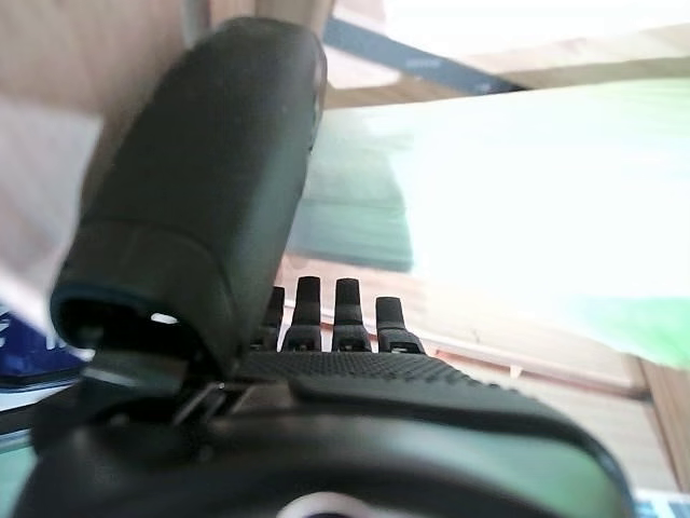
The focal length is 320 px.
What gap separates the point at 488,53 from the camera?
13.8 centimetres

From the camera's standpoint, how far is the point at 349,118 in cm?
14.2

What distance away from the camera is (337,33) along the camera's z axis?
0.457ft

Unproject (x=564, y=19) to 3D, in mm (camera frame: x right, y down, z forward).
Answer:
(99, -95, 126)

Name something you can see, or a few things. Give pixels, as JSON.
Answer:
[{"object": "cabbage", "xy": [539, 216]}]

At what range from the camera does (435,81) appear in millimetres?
143

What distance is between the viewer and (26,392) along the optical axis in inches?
19.11

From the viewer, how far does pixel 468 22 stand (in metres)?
0.131

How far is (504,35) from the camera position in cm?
13.3

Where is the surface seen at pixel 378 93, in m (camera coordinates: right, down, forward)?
(0.028, -0.074, 0.145)

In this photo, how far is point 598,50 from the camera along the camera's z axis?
131mm
